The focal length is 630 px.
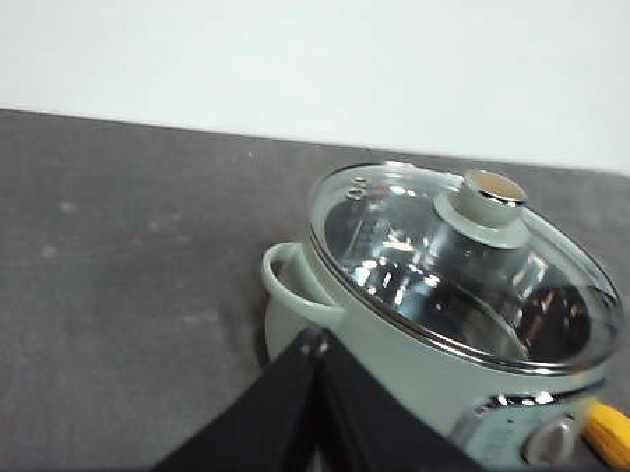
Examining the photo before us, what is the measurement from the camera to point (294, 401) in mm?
99

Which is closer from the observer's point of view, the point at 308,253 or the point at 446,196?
the point at 308,253

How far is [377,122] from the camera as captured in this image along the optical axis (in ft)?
3.036

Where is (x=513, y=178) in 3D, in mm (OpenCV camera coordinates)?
(307, -90, 983)

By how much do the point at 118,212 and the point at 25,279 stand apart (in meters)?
0.131

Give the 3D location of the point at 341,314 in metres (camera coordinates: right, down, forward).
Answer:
(0.016, 0.049, 0.393)

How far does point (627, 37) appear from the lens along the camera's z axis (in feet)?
3.197

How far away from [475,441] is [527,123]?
747mm

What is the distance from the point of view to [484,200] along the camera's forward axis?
420 mm

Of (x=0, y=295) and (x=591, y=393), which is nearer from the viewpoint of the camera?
(x=591, y=393)

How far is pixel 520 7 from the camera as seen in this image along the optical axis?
2.899ft

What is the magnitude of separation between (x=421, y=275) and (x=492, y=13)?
1.616ft

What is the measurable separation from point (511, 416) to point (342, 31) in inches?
22.97

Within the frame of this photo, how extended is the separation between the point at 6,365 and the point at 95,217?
197 mm

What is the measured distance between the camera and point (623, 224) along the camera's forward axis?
0.946 metres

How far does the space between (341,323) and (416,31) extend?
1.906 feet

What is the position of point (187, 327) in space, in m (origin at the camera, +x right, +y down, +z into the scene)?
(-0.103, 0.074, 0.516)

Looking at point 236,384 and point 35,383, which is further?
point 236,384

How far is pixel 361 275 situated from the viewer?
1.774ft

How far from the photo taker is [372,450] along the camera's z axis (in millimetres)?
83

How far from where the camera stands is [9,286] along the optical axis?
0.496 m

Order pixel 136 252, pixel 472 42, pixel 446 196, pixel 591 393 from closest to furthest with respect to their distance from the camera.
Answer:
pixel 591 393, pixel 446 196, pixel 136 252, pixel 472 42

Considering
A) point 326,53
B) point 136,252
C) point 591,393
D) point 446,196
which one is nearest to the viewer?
point 591,393
